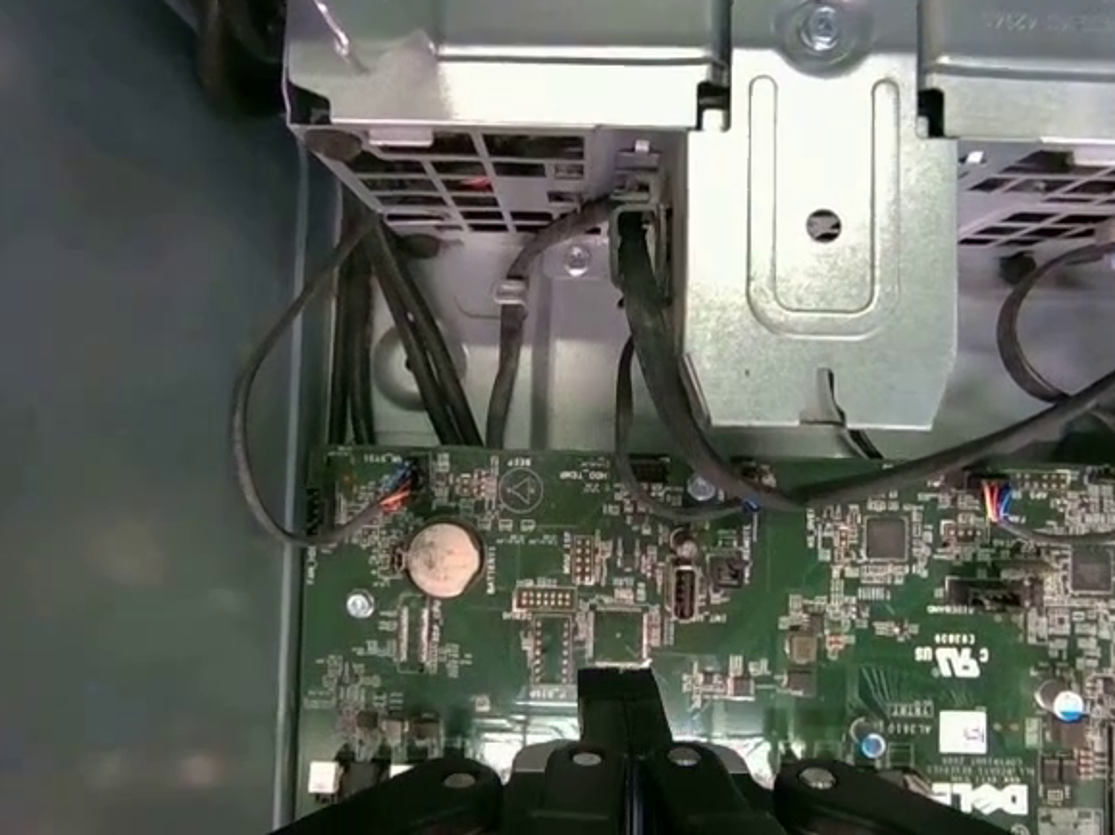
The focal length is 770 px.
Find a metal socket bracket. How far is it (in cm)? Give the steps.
Pixel: (815, 268)
Endpoints: (688, 184), (956, 184)
Size in the image = 956 - 688 = 268 px
Real size: about 4.8 cm
Distance = focal length * real size / size in the image = 770 * 4.8 / 268 = 13.8 cm
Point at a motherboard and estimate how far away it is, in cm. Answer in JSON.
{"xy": [888, 633], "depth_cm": 21.2}
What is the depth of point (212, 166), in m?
0.16
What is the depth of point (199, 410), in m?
0.15
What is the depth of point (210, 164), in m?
0.16
